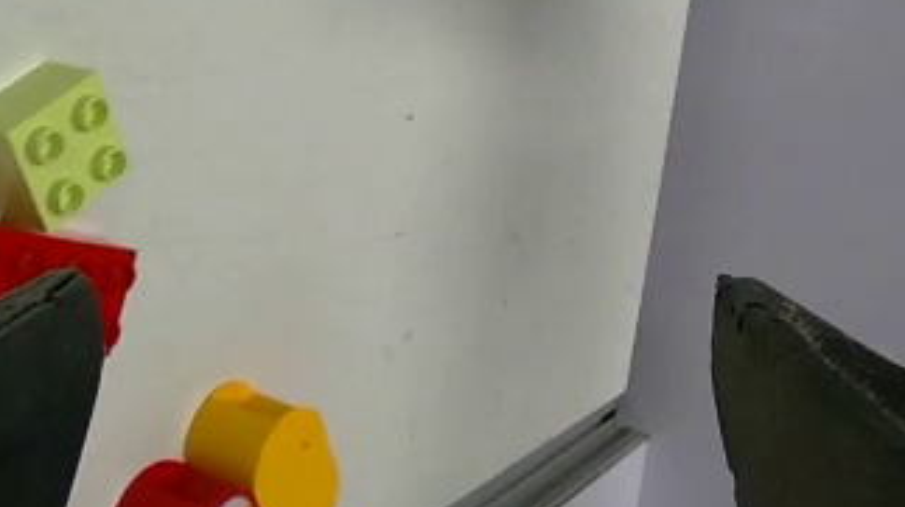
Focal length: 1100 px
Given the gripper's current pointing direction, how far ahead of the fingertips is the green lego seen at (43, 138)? Approx. 9.6 cm.
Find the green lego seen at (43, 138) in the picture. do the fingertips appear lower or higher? Lower.
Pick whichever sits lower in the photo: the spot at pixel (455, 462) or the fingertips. The spot at pixel (455, 462).
